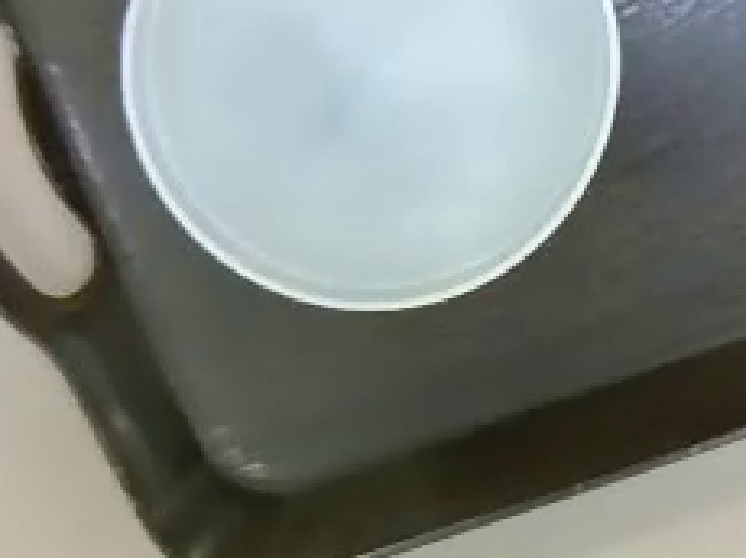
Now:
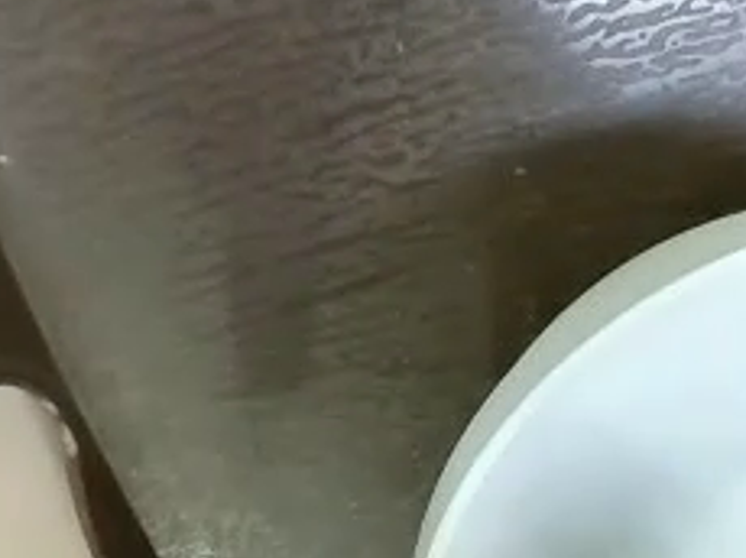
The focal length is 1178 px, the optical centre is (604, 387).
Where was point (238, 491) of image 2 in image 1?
[103, 77]
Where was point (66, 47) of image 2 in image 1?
out of view
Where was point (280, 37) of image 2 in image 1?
out of view
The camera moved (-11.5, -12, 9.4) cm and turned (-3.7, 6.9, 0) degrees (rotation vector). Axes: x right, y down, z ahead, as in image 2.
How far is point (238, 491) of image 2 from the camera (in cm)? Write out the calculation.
Match in image 1: (103, 77)
Lens distortion: too large to triangulate
Estimated depth ≈ 17.9 cm
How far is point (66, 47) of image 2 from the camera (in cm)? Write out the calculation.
Match in image 1: out of view, so can't triangulate
Estimated depth ≈ 14.7 cm
